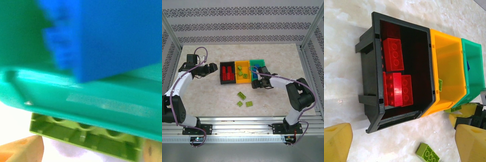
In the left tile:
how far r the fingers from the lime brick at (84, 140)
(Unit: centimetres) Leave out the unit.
1.2

